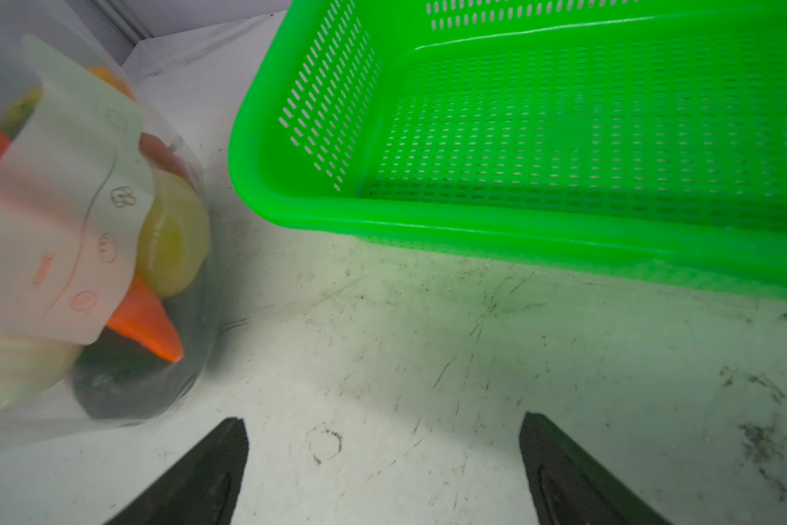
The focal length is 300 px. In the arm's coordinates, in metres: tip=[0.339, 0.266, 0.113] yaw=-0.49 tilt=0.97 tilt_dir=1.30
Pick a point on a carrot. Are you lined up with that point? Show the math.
Carrot: at (139, 320)
Spot straight below the gripper: (428, 425)
Offset right in the image ≈ -0.132 m
Offset up in the image ≈ 0.048 m
Image right, in the arm's axes = (cos(yaw), sin(yaw)) = (cos(-0.49), sin(-0.49)) = (0.882, -0.471)
Image up, in the arm's axes = (-sin(yaw), cos(yaw)) = (0.471, 0.882)
Move = offset right · image right + offset up · image up = -0.132 · (0.882, -0.471) + 0.048 · (0.471, 0.882) = (-0.094, 0.105) m
New position = tip + move = (0.339, 0.266) + (-0.094, 0.105) = (0.245, 0.371) m
Length of the move = √((-0.094)² + 0.105²) = 0.141 m
Lined up (within 0.02 m)? 0.141 ≥ 0.02, so no
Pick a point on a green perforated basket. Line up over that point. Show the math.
Green perforated basket: at (579, 135)
Spot straight below the gripper: (428, 425)
Offset right in the image ≈ 0.124 m
Offset up in the image ≈ 0.171 m
Image right, in the arm's axes = (cos(yaw), sin(yaw)) = (cos(-0.49), sin(-0.49)) = (0.882, -0.471)
Image up, in the arm's axes = (-sin(yaw), cos(yaw)) = (0.471, 0.882)
Move = offset right · image right + offset up · image up = 0.124 · (0.882, -0.471) + 0.171 · (0.471, 0.882) = (0.190, 0.092) m
New position = tip + move = (0.339, 0.266) + (0.190, 0.092) = (0.529, 0.358) m
Length of the move = √(0.190² + 0.092²) = 0.211 m
Lined up before moving (within 0.02 m)? 0.211 ≥ 0.02, so no
